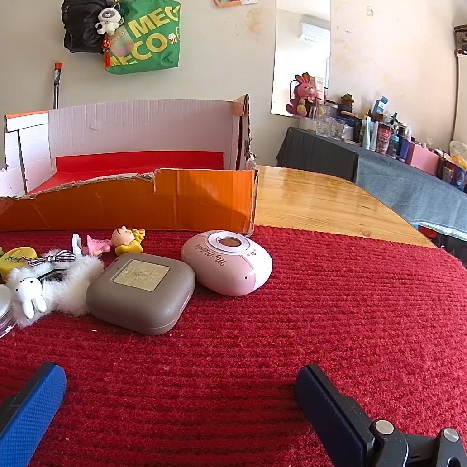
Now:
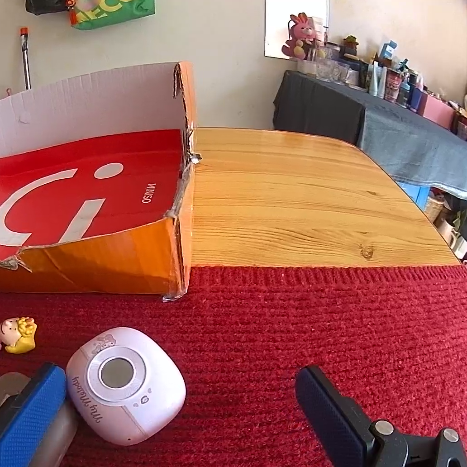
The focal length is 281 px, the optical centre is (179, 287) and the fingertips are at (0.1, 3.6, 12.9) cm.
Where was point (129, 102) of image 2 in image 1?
[186, 127]
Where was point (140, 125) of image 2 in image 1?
[192, 146]
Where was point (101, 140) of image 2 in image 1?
[158, 154]
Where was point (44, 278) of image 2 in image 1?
[157, 203]
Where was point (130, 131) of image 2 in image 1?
[183, 149]
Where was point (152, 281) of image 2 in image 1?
[234, 217]
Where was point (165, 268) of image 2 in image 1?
[245, 206]
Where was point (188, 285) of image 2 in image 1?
[253, 230]
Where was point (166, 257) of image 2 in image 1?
[247, 198]
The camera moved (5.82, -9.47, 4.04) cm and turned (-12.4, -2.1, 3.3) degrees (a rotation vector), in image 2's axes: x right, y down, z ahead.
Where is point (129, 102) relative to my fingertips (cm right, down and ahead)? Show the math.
In image 1: (186, 127)
Lens distortion: large, but it mostly cancels out here
Without the rotation = (186, 127) rotated by (12.4, 2.1, -3.3) degrees = (186, 33)
Disparity in y = 33 - 102 = -69 px
Pixels from centre = 33 - 287 = -254 px
Depth = (focal length * move down - pixels from centre * move ahead) / disparity = (281 * (-9.47) - (-254) * 4.04) / (-69) = (-2661.07 - (-1026.16)) / (-69) = -1634.91 / (-69) = 23.7 cm
Right of the camera ~ -5.0 cm
Down from the camera ~ -18.8 cm
From the fingertips = (right, down, depth) - fingertips = (-5.0, -18.8, 23.7) - (0.1, 3.6, 12.9) = (-5.1, -22.4, 10.8) cm
If I closed now, would that point be between the fingertips? no
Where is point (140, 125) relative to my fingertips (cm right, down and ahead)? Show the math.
In image 1: (192, 146)
Lens distortion: large, but it mostly cancels out here
Without the rotation = (192, 146) rotated by (12.4, 2.1, -3.3) degrees = (194, 58)
Disparity in y = 58 - 125 = -67 px
Pixels from centre = 58 - 287 = -229 px
Depth = (focal length * move down - pixels from centre * move ahead) / disparity = (281 * (-9.47) - (-229) * 4.04) / (-67) = (-2661.07 - (-925.16)) / (-67) = -1735.91 / (-67) = 25.9 cm
Right of the camera ~ -4.1 cm
Down from the camera ~ -17.1 cm
From the fingertips = (right, down, depth) - fingertips = (-4.1, -17.1, 25.9) - (0.1, 3.6, 12.9) = (-4.2, -20.7, 13.0) cm
If I closed now, would that point be between the fingertips? no
